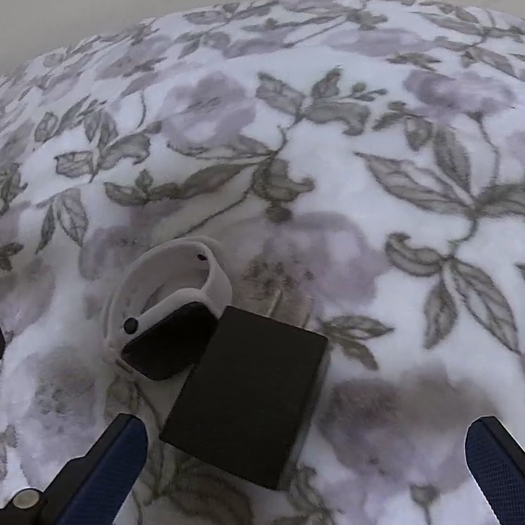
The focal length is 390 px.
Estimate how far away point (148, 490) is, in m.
0.128
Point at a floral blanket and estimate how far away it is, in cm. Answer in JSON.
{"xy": [461, 180], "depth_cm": 16.6}
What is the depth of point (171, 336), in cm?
12.9
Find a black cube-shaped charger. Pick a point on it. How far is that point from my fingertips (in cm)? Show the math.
Where the fingertips would meet: at (306, 410), depth ≈ 12.9 cm
Black cube-shaped charger: at (242, 410), depth ≈ 11.2 cm
Ahead = object depth - fingertip depth = 11.2 - 12.9 = -1.7 cm
Right of the fingertips ≈ -1.9 cm
Down from the fingertips ≈ -0.5 cm
Straight-line distance = sqrt(ahead^2 + right^2 + down^2) = sqrt((-1.7)^2 + (-1.9)^2 + (-0.5)^2) = 2.6 cm
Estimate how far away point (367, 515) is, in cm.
11.7
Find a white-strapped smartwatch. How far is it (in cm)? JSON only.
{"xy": [162, 316], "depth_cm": 12.3}
